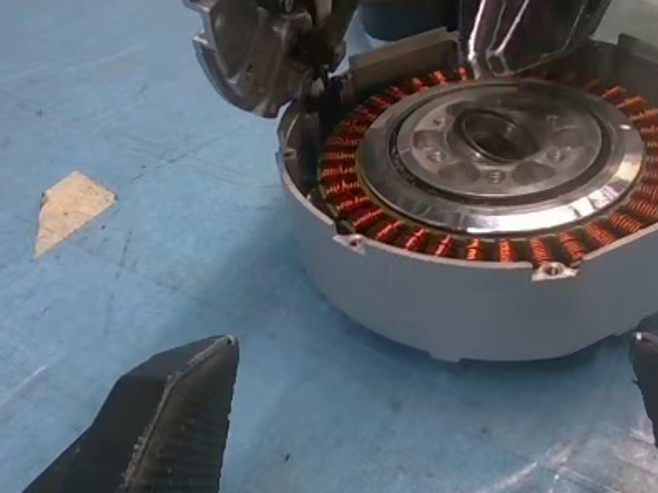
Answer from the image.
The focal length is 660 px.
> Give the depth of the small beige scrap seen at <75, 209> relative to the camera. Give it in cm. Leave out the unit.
19.1
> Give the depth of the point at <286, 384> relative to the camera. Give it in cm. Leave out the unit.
13.4
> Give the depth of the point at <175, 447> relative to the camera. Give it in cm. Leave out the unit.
7.9
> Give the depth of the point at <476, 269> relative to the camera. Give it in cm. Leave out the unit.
10.8
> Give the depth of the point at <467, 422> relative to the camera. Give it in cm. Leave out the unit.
12.2
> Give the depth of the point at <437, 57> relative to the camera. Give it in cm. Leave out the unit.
17.3
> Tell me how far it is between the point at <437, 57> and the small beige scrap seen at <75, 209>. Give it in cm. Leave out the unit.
10.9
